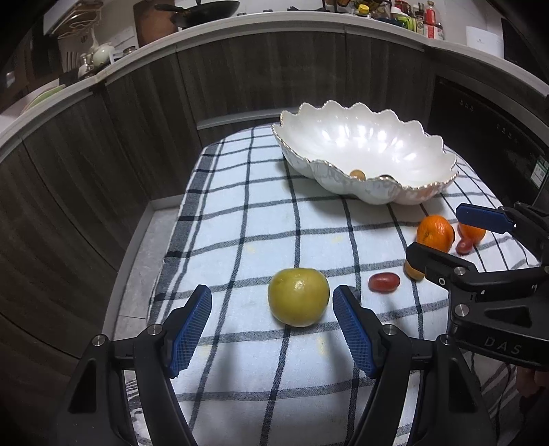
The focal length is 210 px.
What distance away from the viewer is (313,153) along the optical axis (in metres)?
0.320

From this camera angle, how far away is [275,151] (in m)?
0.343

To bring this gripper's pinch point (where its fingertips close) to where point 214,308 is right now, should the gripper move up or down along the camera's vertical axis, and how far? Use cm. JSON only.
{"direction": "down", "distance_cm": 3.2}

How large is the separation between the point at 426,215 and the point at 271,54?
26.38 inches

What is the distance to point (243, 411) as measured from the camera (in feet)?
0.372

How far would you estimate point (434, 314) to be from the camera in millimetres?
141

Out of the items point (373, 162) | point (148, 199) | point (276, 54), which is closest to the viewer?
point (373, 162)

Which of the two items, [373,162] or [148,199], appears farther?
[148,199]

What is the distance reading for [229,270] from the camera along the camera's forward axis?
20.0cm

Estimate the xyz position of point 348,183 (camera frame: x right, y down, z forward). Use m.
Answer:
(0.076, -0.050, 0.197)

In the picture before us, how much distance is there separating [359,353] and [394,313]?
0.359ft

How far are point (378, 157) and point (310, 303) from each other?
292mm

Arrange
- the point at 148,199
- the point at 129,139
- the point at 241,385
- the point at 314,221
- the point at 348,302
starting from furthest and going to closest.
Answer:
the point at 148,199
the point at 129,139
the point at 314,221
the point at 241,385
the point at 348,302

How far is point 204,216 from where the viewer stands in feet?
0.825

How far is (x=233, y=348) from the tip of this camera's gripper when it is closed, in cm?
6.8

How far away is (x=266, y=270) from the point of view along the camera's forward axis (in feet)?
0.646

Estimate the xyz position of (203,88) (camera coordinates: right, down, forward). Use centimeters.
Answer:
(-24.1, -51.4, 59.0)

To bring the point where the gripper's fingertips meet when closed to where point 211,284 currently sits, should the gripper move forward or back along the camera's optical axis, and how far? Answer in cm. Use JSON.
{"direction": "forward", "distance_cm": 6.1}

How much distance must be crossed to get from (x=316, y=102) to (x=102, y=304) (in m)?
1.077

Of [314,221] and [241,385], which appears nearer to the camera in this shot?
[241,385]

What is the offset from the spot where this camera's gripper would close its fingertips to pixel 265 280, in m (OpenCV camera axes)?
(-0.005, 0.008, 0.060)

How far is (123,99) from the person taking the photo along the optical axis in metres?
0.549

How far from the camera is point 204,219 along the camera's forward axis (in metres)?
0.248

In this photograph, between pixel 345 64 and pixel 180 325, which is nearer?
pixel 180 325

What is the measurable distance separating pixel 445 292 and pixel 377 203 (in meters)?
0.122

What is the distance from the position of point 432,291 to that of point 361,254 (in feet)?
0.280

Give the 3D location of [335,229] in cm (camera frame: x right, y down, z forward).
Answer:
(6.9, -0.4, 22.3)
